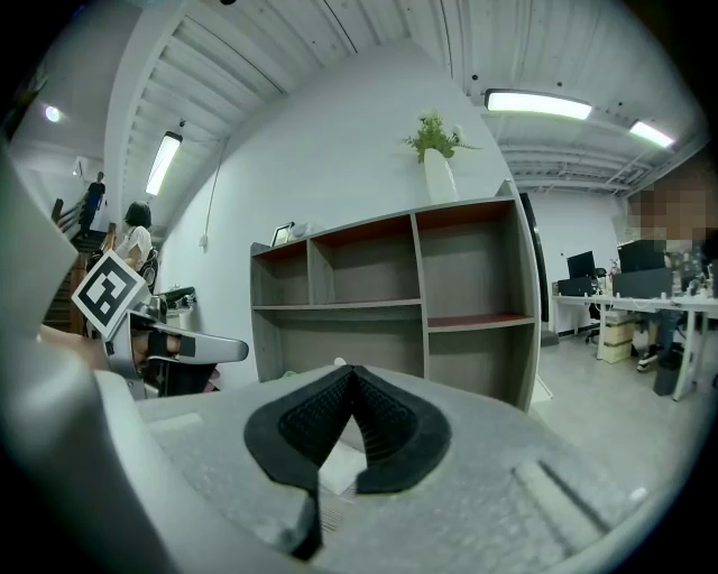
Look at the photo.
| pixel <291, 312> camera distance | 67 cm |
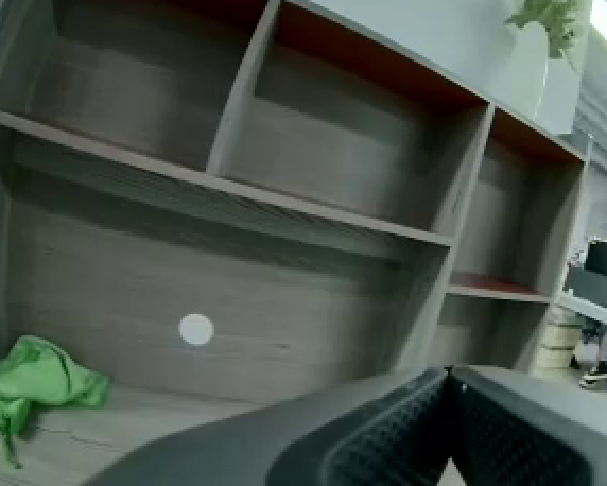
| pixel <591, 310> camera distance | 176 cm |
